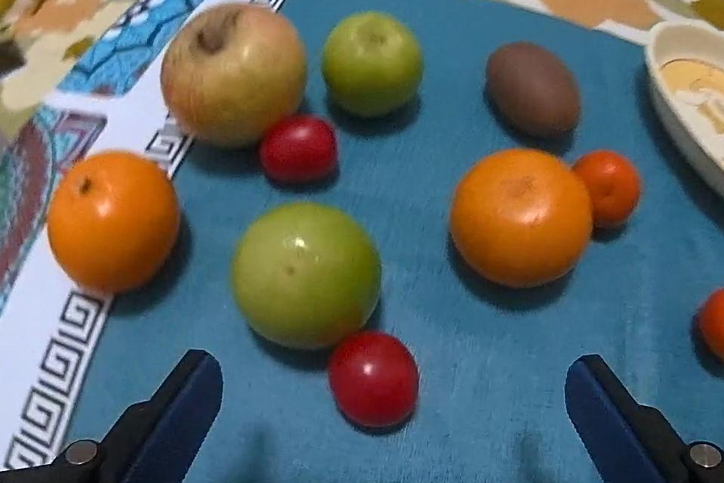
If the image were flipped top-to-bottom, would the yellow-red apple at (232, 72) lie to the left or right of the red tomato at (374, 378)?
Left

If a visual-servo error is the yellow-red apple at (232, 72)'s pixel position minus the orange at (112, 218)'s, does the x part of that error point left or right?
Right

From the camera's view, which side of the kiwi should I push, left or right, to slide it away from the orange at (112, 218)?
Left

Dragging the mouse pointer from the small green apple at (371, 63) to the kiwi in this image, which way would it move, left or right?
Right

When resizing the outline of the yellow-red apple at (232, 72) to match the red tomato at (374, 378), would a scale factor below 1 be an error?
No

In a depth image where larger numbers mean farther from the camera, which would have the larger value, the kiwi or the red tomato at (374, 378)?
The kiwi

